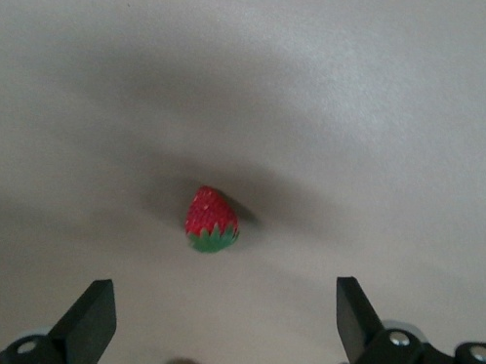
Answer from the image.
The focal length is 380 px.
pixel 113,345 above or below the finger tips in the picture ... Below
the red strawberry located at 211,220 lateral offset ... Left by 0.010 m
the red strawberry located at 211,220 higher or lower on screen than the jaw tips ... Higher
